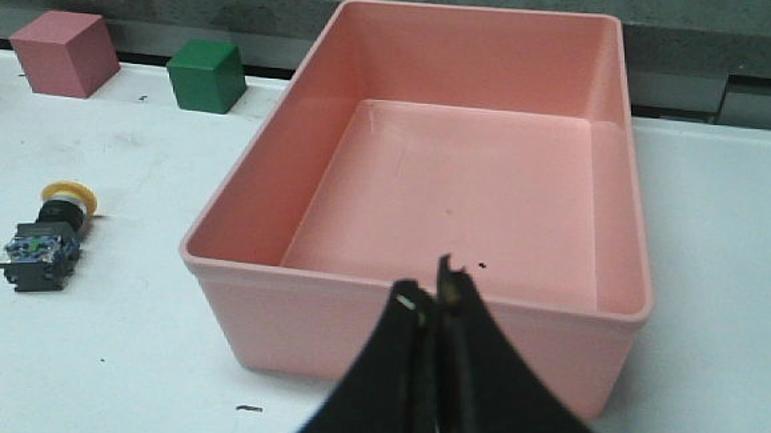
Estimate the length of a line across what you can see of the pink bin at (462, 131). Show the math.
Actual size ≈ 23.5 cm
Opposite edges: (237, 163), (642, 223)
Size in the image = √((642 − 237)² + (223 − 163)²) = 409 px
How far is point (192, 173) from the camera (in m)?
0.546
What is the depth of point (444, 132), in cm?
58.1
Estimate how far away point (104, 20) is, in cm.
67.5
